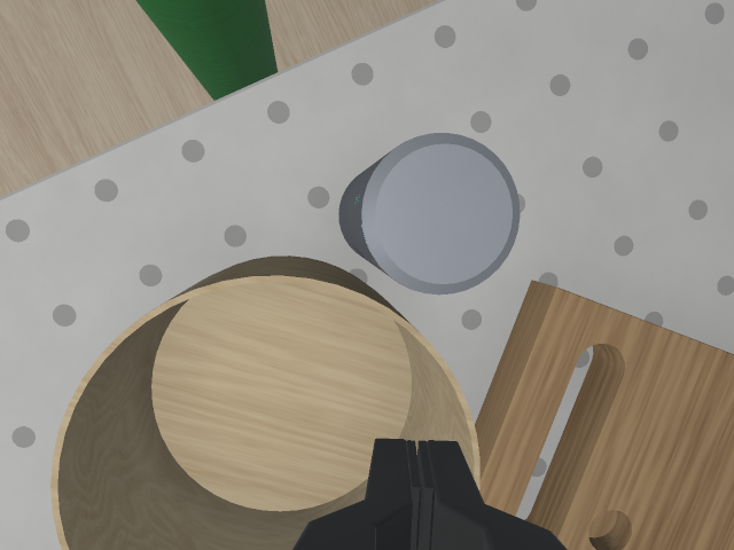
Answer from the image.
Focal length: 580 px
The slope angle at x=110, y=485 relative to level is 90°.
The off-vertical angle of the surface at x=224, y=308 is 90°.
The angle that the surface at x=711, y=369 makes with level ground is 0°.
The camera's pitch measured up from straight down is 8°.
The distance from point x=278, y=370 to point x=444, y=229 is 17 centimetres.
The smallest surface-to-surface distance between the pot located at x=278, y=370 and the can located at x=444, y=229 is 1 centimetre.
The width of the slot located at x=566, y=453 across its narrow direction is 3 centimetres.
